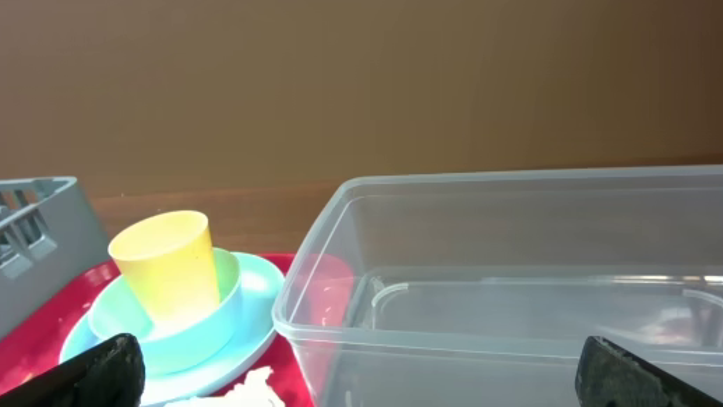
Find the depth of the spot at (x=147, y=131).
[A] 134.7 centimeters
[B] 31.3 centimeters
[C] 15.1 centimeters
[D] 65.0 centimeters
D
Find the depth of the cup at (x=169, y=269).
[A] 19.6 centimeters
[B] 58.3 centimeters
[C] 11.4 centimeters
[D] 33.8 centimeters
D
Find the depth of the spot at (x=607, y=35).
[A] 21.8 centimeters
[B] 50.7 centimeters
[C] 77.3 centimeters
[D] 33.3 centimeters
B
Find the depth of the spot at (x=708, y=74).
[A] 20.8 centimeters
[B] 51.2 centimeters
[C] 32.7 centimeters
B
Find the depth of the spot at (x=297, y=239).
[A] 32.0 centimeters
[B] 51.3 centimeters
B
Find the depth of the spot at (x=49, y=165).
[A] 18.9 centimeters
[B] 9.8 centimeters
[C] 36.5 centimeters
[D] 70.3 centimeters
D
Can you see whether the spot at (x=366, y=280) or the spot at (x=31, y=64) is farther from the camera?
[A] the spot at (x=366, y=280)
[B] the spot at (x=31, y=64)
B
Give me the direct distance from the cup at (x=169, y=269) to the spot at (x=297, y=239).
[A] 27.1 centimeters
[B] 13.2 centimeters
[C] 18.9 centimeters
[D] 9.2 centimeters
C
